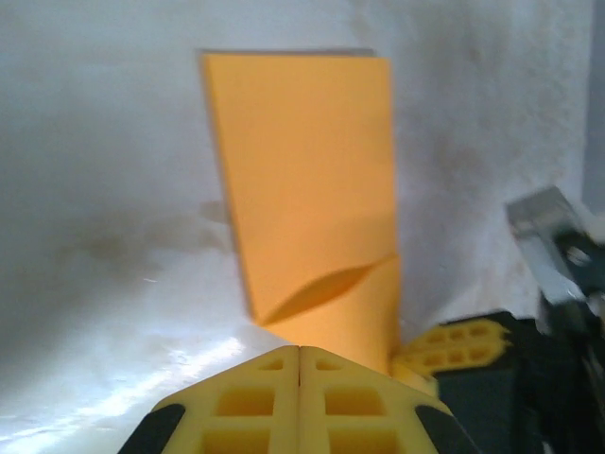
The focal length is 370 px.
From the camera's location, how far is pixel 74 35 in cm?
9.6

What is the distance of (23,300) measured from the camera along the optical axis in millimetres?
93

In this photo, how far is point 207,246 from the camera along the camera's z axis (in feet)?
0.420

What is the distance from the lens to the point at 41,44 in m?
0.092

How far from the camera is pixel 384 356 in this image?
0.207 m

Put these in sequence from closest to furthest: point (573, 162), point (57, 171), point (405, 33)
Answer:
point (57, 171)
point (405, 33)
point (573, 162)

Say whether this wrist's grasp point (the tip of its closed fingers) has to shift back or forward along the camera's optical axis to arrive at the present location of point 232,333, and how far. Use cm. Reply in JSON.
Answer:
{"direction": "forward", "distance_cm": 4.4}

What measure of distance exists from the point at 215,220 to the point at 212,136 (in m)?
0.029

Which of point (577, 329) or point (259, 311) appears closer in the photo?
point (259, 311)

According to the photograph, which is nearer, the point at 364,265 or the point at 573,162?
the point at 364,265

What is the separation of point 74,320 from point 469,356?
17.2cm

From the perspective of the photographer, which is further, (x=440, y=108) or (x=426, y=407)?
(x=440, y=108)

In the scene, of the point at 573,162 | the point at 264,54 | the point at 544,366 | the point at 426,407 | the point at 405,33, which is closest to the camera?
the point at 426,407

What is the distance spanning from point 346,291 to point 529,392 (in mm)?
95

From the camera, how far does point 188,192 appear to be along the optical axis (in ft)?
0.399

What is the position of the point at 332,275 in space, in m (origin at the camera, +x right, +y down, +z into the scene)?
(0.016, 0.021, 0.169)

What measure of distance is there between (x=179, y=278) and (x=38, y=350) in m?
0.042

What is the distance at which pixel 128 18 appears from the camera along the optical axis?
10.5 centimetres

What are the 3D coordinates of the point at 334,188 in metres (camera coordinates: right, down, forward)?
(0.017, -0.018, 0.165)

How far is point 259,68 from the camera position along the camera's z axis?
136 millimetres

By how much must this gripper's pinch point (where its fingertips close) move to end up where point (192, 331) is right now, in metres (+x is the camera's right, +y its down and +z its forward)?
(-0.036, 0.000, 0.033)

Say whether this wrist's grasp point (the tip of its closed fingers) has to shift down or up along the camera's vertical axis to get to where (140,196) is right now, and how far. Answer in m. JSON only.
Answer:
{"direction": "up", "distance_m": 0.044}

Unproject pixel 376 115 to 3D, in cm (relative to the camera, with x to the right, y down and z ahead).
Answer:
(4.0, -5.7, 18.7)

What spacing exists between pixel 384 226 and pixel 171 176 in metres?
0.117

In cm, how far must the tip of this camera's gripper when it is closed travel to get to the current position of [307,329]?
6.8

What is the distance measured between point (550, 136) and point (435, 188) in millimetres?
265

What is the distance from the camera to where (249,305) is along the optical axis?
0.142m
